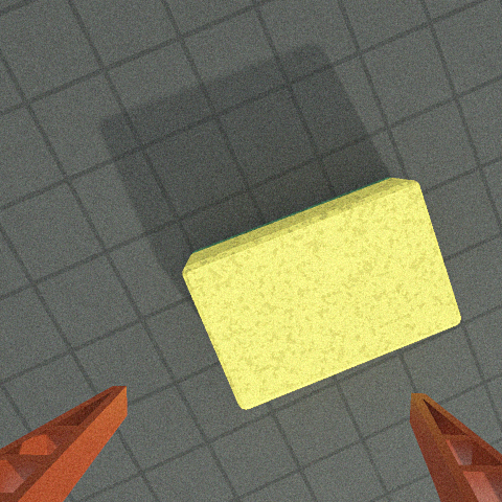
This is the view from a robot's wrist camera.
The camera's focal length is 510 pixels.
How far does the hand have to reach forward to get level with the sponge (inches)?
2.7 inches.
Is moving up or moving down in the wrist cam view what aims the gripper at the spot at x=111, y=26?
Up.
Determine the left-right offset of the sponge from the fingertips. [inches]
Right: 0.7 inches.
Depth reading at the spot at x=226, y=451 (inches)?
10.1 inches.
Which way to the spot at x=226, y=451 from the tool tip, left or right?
Left.
